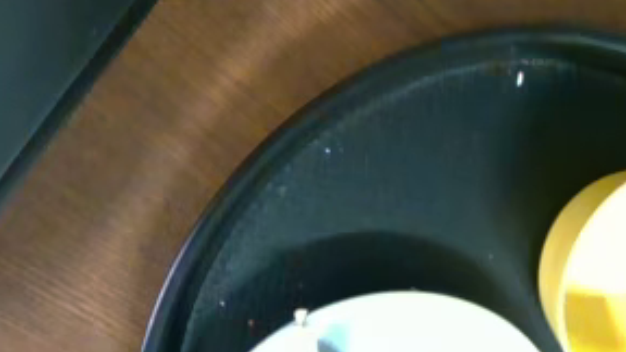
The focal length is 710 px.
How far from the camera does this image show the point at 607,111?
0.329 meters

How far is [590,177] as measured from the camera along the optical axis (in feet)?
1.094

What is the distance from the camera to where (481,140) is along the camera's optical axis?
0.322 metres

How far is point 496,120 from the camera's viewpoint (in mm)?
322

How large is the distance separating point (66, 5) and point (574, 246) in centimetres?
23.1

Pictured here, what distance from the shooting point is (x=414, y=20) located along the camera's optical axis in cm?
31.3

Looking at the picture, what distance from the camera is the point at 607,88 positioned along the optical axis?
0.327 meters

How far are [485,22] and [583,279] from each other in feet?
0.451

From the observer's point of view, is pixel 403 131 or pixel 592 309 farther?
pixel 592 309

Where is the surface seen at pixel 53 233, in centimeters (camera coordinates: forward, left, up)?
(30.6, 10.1, -2.3)

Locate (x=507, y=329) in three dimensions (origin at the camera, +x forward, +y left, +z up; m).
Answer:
(0.320, -0.091, -0.072)

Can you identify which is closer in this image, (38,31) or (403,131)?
(38,31)

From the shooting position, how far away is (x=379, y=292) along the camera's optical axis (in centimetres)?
32.7

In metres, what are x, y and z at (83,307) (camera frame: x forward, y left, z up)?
(0.312, 0.092, -0.054)

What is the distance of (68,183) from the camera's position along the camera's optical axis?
11.96 inches

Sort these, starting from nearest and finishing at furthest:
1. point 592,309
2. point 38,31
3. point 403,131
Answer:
point 38,31, point 403,131, point 592,309

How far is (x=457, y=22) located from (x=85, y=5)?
15.4cm

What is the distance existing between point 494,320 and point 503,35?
5.13 inches

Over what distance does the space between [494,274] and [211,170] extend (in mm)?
140

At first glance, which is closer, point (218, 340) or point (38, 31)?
point (38, 31)

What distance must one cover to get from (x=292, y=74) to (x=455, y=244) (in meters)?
0.108

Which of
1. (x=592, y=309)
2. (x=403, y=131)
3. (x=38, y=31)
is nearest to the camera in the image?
(x=38, y=31)

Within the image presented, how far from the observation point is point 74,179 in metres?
0.304
